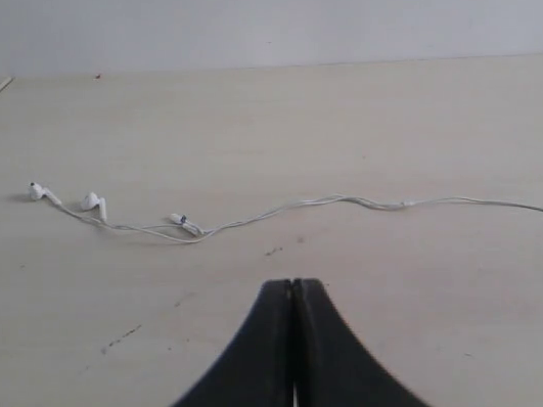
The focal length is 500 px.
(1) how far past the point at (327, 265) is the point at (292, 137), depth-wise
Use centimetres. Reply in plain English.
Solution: Around 15.3 cm, I think.
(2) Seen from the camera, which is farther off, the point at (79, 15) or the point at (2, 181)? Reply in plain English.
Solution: Looks like the point at (79, 15).
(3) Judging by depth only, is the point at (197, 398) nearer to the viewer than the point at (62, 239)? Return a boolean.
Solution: true
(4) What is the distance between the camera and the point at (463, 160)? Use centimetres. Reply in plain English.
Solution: Approximately 47.4 cm.
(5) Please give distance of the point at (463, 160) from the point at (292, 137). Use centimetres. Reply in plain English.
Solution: It's about 17.2 cm.
